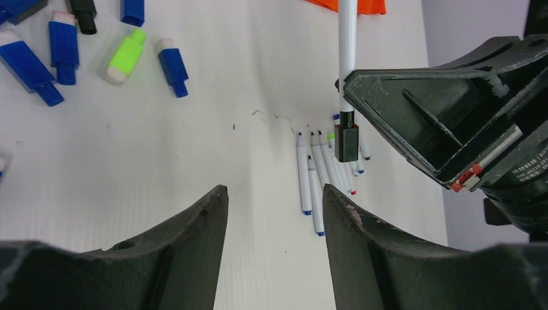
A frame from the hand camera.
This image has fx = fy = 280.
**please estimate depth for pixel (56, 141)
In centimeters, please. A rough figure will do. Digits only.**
16

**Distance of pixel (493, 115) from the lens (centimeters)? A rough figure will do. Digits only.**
16

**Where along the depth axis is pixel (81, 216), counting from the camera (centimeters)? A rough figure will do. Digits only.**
16

